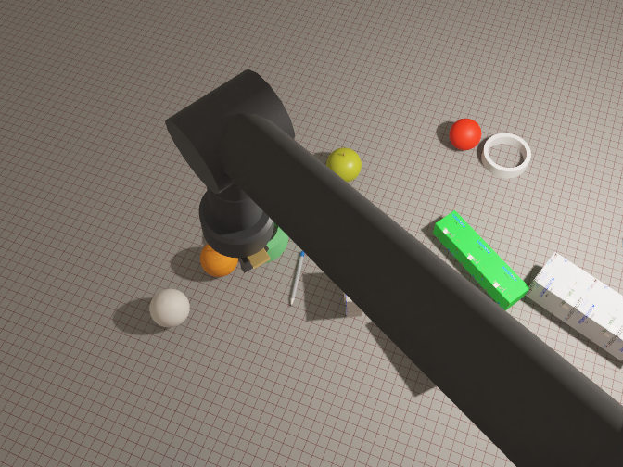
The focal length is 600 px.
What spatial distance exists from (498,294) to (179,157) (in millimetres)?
684

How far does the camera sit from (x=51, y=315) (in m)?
1.092

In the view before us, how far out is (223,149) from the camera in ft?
1.423

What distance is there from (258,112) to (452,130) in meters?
0.799

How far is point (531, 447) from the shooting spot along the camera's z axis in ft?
0.820

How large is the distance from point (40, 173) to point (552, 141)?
104.5 centimetres

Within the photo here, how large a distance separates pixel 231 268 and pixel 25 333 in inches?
14.94

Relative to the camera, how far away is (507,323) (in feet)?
0.930

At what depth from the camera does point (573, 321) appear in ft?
3.276

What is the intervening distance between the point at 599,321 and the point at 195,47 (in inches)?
40.25

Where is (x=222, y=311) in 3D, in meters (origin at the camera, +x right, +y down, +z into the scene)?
(-0.159, 0.140, 1.074)

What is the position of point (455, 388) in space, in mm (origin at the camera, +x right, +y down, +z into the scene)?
(69, 74, 280)

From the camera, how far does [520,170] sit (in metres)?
1.152

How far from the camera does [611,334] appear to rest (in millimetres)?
946

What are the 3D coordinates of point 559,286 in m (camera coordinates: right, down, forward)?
(0.417, 0.090, 0.984)

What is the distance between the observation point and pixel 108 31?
1418 millimetres

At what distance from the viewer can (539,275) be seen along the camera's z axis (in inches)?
39.21
